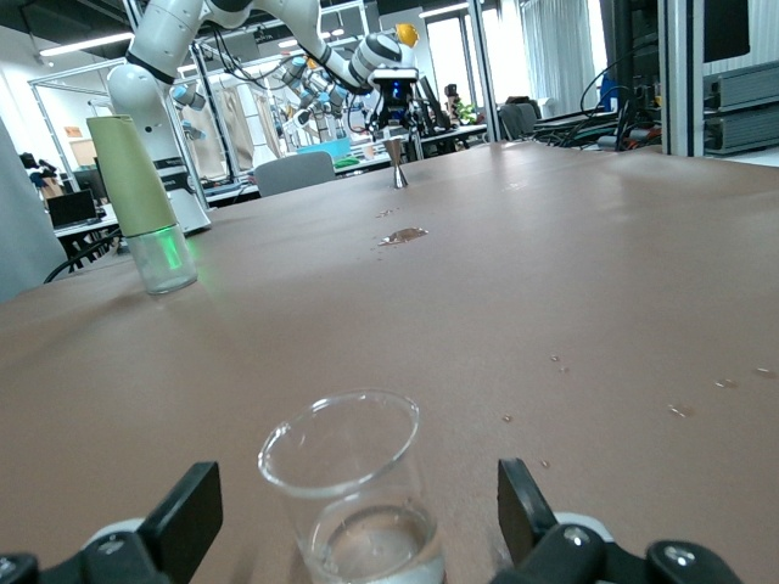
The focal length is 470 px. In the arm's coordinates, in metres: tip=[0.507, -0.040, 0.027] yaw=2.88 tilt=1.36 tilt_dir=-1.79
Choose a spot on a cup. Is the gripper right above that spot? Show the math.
Cup: at (342, 465)
Where the gripper would land: (383, 544)
Error right in the picture ~ -0.021 m
Error up in the picture ~ 0.051 m
Picture right, in the arm's axes = (cos(yaw), sin(yaw)) = (cos(2.88), sin(2.88)) = (-0.966, 0.259)
Picture up, in the arm's axes = (-sin(yaw), cos(yaw)) = (-0.259, -0.966)
Move = error right * picture right + error up * picture up = -0.021 * (-0.966, 0.259) + 0.051 * (-0.259, -0.966) = (0.007, -0.055) m
New position = tip + move = (0.507, -0.040) + (0.007, -0.055) = (0.514, -0.095) m
Distance to move = sqrt(0.007**2 + (-0.055)**2) = 0.055 m
Lined up (within 0.02 m)? 0.055 >= 0.02, so no
